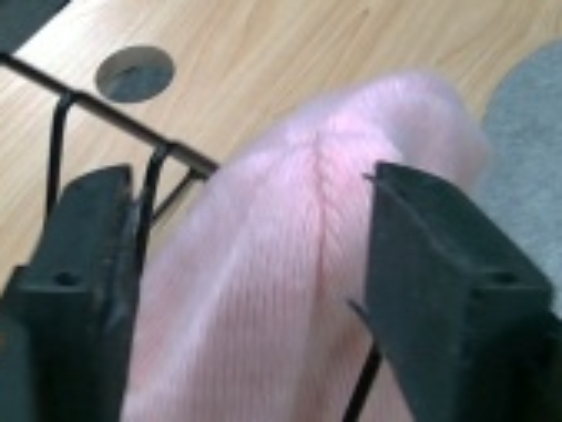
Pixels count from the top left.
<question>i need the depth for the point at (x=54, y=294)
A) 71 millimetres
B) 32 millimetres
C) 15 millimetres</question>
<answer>A)</answer>
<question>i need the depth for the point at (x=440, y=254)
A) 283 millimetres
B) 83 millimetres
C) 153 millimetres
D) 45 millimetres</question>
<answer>B)</answer>
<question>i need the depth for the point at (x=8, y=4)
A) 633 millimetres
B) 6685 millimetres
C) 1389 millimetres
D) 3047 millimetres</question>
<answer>C)</answer>
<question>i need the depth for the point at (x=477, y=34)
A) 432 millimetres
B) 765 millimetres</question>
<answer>A)</answer>
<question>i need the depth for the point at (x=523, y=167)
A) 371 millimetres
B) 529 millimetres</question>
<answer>A)</answer>
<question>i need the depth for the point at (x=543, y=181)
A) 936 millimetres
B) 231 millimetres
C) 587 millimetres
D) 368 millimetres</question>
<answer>D)</answer>
